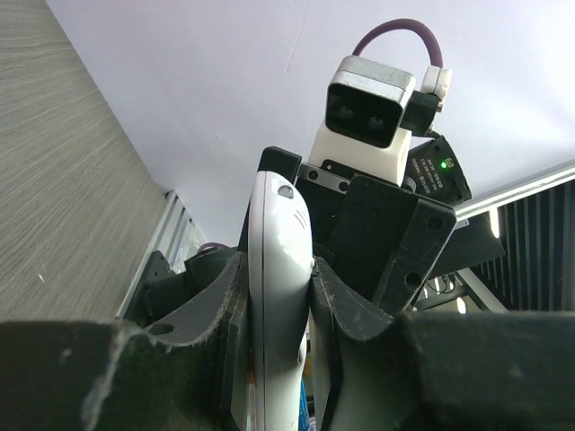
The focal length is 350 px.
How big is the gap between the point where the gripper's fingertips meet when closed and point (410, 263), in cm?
7.7

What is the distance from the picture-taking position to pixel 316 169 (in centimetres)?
21.7

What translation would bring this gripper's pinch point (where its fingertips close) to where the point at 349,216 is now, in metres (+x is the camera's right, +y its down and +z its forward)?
(0.038, -0.019, 0.050)

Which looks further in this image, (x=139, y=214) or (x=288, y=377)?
(x=139, y=214)

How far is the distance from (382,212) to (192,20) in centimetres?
53.9

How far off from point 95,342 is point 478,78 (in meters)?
0.798

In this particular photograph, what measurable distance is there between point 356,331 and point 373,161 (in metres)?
0.160

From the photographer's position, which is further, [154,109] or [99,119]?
[154,109]

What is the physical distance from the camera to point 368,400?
0.174 feet

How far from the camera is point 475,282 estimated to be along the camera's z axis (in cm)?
444.2

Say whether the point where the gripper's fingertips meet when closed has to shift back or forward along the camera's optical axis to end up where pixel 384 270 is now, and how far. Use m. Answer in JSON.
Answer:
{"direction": "forward", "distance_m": 0.041}

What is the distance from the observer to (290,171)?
0.662 ft

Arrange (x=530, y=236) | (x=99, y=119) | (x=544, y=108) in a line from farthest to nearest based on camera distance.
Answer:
(x=530, y=236), (x=544, y=108), (x=99, y=119)

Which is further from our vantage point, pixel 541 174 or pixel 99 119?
pixel 541 174

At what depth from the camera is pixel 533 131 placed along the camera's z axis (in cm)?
74.3

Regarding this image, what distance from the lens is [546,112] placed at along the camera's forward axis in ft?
2.370

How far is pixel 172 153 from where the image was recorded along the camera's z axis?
682 millimetres

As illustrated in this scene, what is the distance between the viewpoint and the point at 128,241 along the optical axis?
491 mm

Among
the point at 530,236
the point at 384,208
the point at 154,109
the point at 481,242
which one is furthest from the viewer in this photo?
the point at 530,236

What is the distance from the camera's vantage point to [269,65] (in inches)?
24.62

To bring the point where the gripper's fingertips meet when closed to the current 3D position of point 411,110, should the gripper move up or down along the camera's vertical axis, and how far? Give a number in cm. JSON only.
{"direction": "up", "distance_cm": 7.5}

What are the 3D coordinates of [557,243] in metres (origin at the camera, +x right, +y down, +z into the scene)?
(2.142, 0.210, 2.775)

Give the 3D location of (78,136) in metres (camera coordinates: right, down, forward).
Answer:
(-0.280, -0.109, 0.467)

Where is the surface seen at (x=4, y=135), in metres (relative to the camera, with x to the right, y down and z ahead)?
(-0.279, -0.081, 0.343)

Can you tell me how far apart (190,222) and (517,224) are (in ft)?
11.897

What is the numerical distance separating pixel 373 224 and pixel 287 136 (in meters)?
0.528

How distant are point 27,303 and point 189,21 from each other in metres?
0.487
